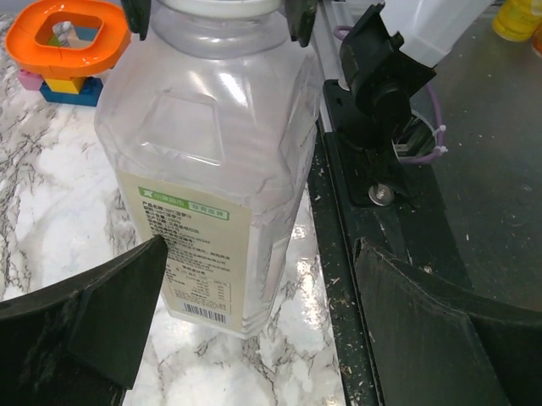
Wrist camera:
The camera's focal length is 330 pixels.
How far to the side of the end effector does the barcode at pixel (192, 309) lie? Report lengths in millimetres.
Roughly 40 mm left.
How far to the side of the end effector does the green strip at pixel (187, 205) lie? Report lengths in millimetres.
Roughly 25 mm left.
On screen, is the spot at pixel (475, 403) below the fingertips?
Yes.
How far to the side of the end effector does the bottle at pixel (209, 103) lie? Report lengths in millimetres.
Roughly 13 mm left.
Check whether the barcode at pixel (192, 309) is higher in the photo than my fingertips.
No.
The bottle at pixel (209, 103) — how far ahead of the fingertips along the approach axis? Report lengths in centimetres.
Approx. 0.6 cm.
